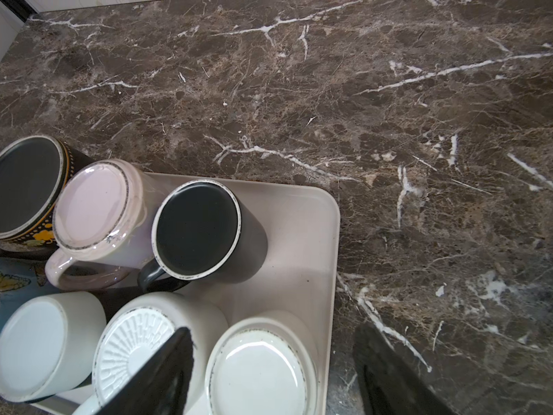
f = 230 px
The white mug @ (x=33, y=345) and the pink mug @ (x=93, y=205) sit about 4.3 in from each other.
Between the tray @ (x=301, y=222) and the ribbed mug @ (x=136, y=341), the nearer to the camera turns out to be the ribbed mug.
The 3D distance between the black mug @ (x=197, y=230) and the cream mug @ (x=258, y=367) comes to 4.1 in.
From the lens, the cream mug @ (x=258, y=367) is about 6.5 in away.
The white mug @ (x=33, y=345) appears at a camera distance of 7.0 in.
